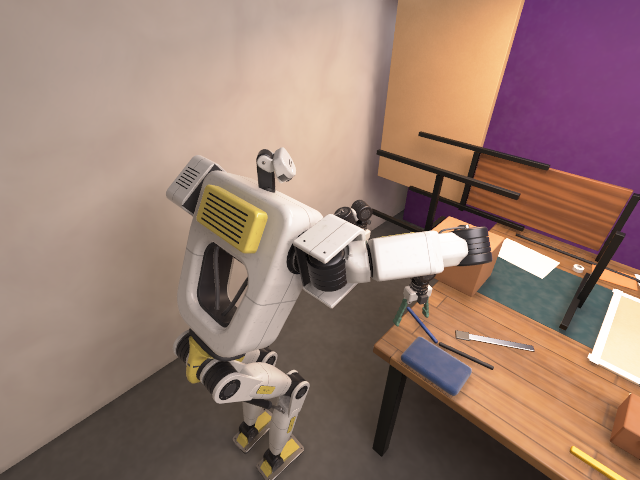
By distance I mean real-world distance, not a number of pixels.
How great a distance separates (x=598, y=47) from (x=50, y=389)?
11.306 ft

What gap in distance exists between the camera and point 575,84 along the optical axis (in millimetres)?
2202

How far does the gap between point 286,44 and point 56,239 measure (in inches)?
55.75

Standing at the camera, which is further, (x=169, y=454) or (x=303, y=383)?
(x=169, y=454)

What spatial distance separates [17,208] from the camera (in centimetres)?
128.6

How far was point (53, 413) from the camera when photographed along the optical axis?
67.75 inches

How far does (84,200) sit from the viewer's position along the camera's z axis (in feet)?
4.72

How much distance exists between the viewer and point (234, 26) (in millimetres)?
1603

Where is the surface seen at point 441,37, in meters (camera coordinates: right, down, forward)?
(0.676, -1.126, 1.963)

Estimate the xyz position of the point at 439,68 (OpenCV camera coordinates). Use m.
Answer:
(0.690, -0.991, 2.038)

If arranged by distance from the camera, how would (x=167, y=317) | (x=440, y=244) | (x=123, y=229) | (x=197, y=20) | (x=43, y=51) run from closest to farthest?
(x=440, y=244), (x=43, y=51), (x=197, y=20), (x=123, y=229), (x=167, y=317)

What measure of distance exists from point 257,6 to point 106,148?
37.18 inches

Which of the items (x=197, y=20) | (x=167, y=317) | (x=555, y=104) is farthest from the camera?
(x=555, y=104)

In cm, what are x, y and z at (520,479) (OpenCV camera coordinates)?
(94.4, 112.8, 166.2)

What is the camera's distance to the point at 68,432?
5.926 feet

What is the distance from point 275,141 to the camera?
2.06 m

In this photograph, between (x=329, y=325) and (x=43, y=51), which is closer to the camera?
(x=43, y=51)

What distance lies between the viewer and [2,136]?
1.18 m

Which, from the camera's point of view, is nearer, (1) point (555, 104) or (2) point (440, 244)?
(2) point (440, 244)

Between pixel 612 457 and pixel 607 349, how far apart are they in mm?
443

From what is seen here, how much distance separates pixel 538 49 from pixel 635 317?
1731 millimetres

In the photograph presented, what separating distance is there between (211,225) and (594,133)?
2.47m

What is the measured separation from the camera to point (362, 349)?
88.88 inches
